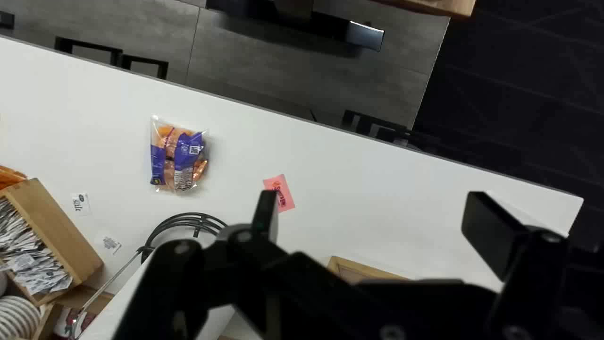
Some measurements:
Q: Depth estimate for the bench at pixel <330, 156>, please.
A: Maybe 56.5 cm.
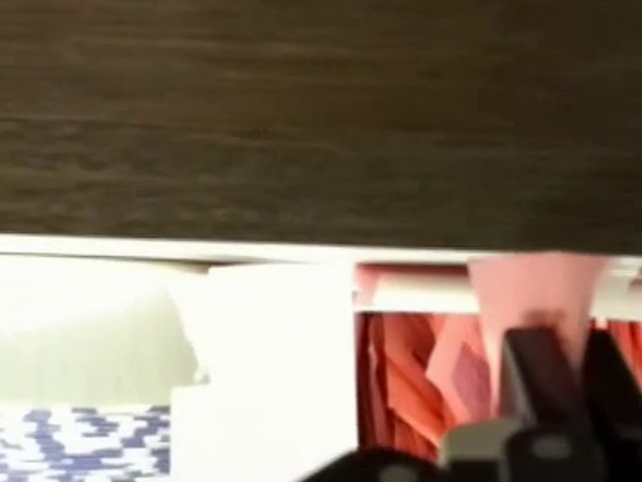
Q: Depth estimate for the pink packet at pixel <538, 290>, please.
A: Maybe 17.9 cm.
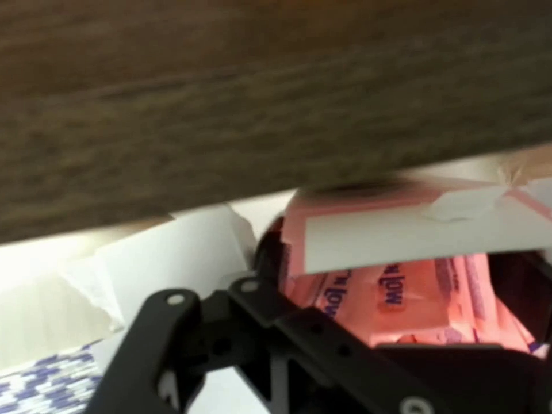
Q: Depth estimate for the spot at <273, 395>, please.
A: Maybe 10.4 cm.
